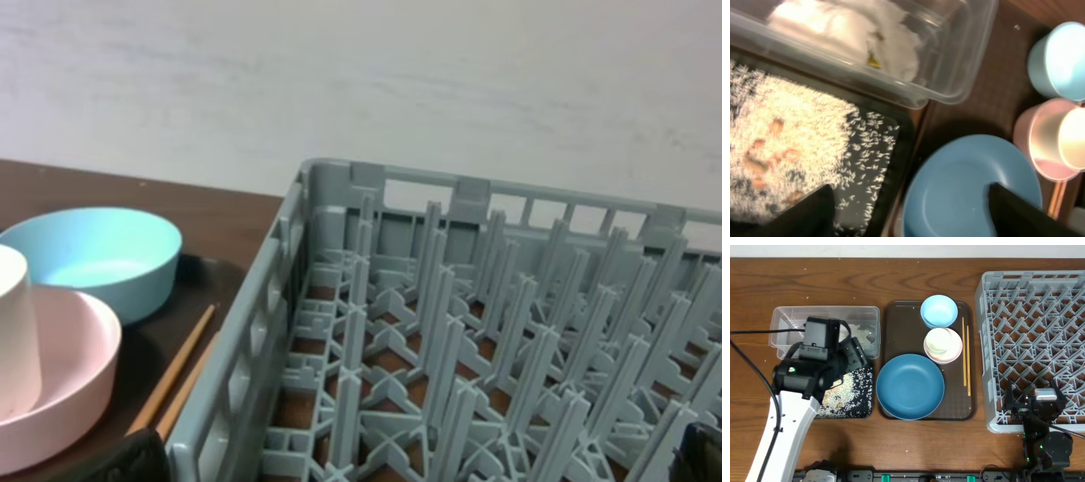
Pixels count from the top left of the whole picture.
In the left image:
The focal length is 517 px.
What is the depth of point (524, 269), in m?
0.471
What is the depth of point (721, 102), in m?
0.556
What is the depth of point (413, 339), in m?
0.398
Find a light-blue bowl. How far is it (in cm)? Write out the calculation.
Location: (89, 253)
Edges: (33, 218), (173, 286)
Size in pixels = √((173 - 33)² + (286 - 218)²) = 156 px
Actual size ≈ 11.7 cm
Depth = focal length × actual size / size in pixels = 517 × 11.7 / 156 = 38.8 cm
